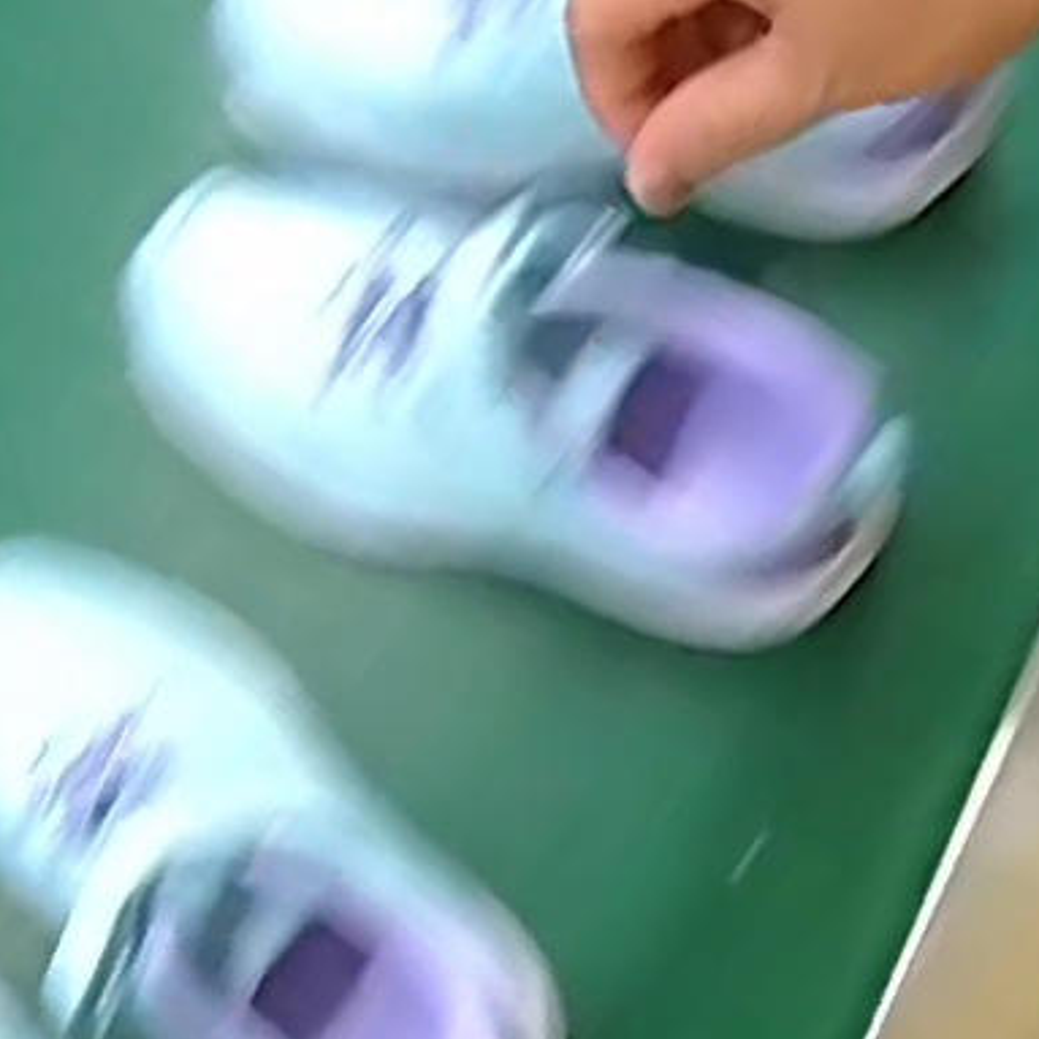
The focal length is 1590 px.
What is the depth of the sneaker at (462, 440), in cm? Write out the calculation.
Edge pixels: (117, 295), (902, 505)
Actual size parallel to the image plane ~ 24.2 cm
Size in pixels = sqrt((902 - 117)**2 + (505 - 295)**2) = 813 px
Distance from the camera = focal length * actual size / size in pixels = 1590 * 24.2 / 813 = 47.3 cm
